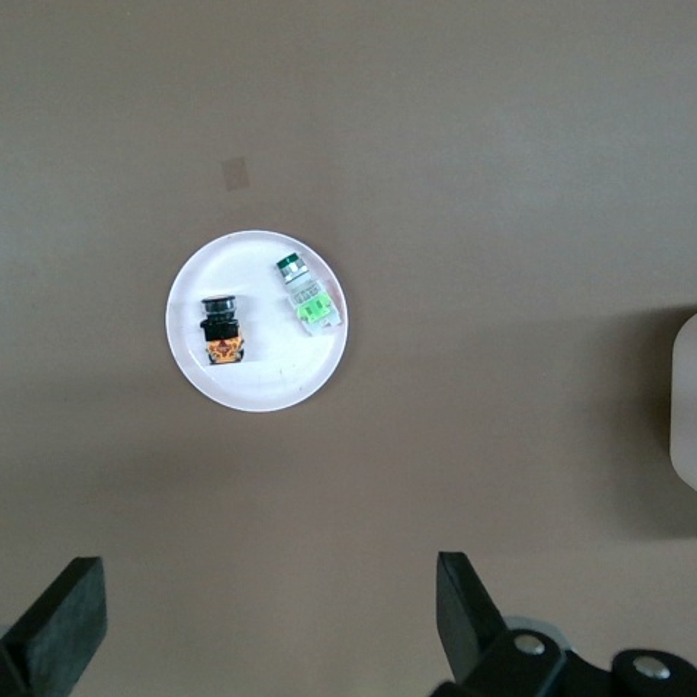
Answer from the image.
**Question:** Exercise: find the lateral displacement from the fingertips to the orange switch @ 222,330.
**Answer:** Approximately 77 millimeters to the left.

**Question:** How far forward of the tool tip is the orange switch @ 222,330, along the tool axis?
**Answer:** It's 404 millimeters.

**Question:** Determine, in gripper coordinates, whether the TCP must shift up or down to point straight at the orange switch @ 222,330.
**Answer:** It's up.

